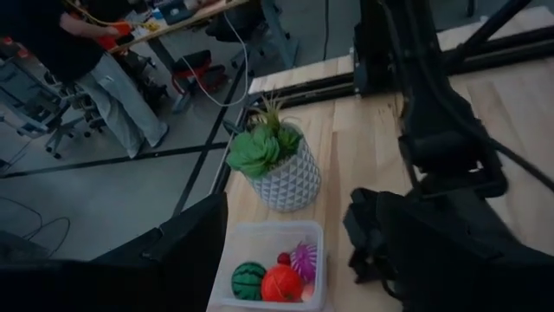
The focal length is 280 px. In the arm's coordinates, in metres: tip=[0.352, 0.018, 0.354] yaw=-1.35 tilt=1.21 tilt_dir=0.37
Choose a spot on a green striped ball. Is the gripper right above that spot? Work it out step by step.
Green striped ball: at (248, 273)
Going straight down, the gripper lands: below the image
Offset right in the image ≈ -0.173 m
Offset up in the image ≈ 0.131 m
Image right, in the arm's axes = (cos(yaw), sin(yaw)) = (cos(-1.35), sin(-1.35)) = (0.219, -0.976)
Image up, in the arm's axes = (-sin(yaw), cos(yaw)) = (0.976, 0.219)
Move = offset right · image right + offset up · image up = -0.173 · (0.219, -0.976) + 0.131 · (0.976, 0.219) = (0.090, 0.198) m
Goal = tip + move = (0.352, 0.018) + (0.090, 0.198) = (0.442, 0.216) m
Length of the move = √(0.090² + 0.198²) = 0.217 m
Lined up (within 0.02 m)? 0.217 ≥ 0.02, so no
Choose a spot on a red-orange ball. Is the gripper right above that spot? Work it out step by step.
Red-orange ball: at (281, 282)
Going straight down, the gripper lands: below the image
Offset right in the image ≈ -0.116 m
Offset up in the image ≈ 0.107 m
Image right, in the arm's axes = (cos(yaw), sin(yaw)) = (cos(-1.35), sin(-1.35)) = (0.219, -0.976)
Image up, in the arm's axes = (-sin(yaw), cos(yaw)) = (0.976, 0.219)
Move = offset right · image right + offset up · image up = -0.116 · (0.219, -0.976) + 0.107 · (0.976, 0.219) = (0.079, 0.137) m
Goal = tip + move = (0.352, 0.018) + (0.079, 0.137) = (0.431, 0.155) m
Length of the move = √(0.079² + 0.137²) = 0.158 m
Lined up (within 0.02 m)? 0.158 ≥ 0.02, so no
